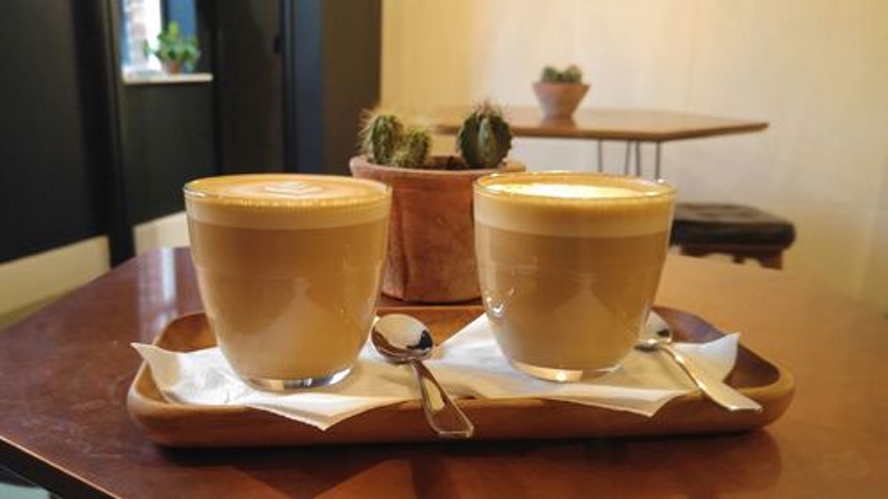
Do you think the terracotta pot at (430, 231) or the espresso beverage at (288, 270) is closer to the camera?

the espresso beverage

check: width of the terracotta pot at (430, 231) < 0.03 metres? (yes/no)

no

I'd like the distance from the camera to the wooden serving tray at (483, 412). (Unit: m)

0.423 metres

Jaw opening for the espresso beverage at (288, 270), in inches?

3.4 inches

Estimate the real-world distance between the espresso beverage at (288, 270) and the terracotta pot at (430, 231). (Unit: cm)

17.8 centimetres

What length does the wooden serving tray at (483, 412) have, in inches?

10.6 inches

